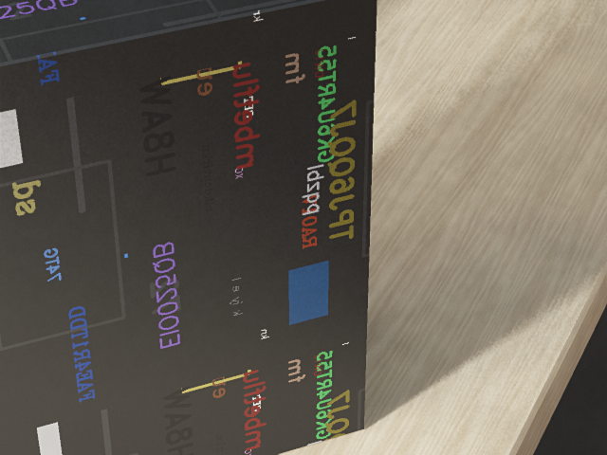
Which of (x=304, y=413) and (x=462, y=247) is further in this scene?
(x=462, y=247)

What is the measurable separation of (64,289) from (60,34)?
0.092 m

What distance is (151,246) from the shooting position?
539 mm

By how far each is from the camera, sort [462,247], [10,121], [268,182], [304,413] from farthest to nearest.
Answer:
[462,247] → [304,413] → [268,182] → [10,121]

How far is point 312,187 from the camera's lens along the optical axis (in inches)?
21.68

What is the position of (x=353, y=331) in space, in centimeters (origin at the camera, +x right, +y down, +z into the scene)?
(1.9, 3.9, 60.0)

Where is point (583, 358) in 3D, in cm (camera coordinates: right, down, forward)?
(24.4, 11.4, 139.4)

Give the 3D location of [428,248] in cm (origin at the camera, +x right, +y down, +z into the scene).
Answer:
(5.7, 1.0, 72.6)

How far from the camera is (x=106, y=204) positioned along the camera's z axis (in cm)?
52.1

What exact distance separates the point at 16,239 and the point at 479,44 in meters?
0.410

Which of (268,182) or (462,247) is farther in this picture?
(462,247)

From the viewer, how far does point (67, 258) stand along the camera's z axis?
1.732ft

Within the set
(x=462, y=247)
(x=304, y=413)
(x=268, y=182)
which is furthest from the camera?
(x=462, y=247)

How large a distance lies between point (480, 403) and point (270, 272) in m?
0.128

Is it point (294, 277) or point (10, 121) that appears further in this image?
point (294, 277)

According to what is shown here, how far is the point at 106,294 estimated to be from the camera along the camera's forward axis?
543mm

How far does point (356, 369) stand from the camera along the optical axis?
612mm

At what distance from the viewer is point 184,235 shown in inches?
21.31

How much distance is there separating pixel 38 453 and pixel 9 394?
32 mm

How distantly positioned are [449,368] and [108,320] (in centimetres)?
17.2

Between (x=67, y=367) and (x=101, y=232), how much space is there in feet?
0.187

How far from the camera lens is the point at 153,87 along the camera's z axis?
0.502 meters

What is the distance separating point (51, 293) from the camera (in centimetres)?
53.4
